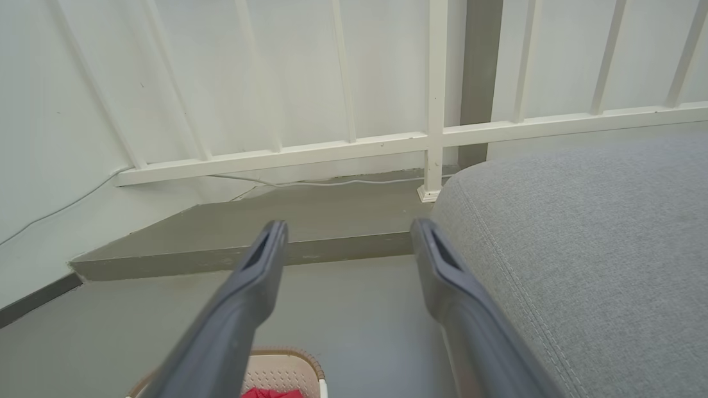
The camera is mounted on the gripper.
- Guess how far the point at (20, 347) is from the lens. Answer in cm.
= 65.1
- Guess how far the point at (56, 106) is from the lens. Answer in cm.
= 67.6
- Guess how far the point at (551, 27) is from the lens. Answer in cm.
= 73.2
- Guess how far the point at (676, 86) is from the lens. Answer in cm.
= 75.2
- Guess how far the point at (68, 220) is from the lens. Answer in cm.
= 75.9
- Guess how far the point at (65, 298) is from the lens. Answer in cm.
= 77.5
